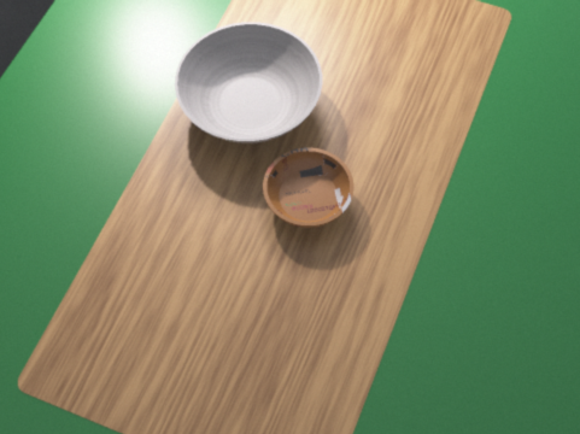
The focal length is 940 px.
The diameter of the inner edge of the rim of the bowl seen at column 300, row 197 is 8.3 centimetres.
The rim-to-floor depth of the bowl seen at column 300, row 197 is 1.9 centimetres.
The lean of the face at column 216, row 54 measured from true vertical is 40 degrees.
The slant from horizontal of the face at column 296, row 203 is 0 degrees.
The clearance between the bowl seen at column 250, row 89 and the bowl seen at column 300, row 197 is 1.8 centimetres.
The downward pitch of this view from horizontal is 61 degrees.
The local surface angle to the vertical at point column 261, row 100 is 90 degrees.
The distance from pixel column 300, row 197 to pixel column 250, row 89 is 14.7 centimetres.
